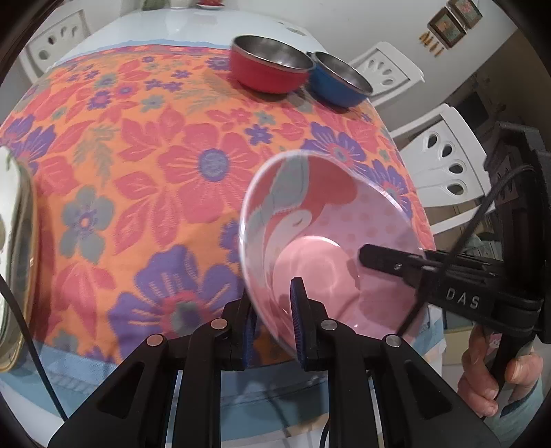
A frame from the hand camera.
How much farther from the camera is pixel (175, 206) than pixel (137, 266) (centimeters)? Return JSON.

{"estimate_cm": 2.8}

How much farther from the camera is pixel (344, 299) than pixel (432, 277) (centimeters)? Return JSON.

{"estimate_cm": 7.8}

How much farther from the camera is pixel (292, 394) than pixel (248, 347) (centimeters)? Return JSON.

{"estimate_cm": 5.9}

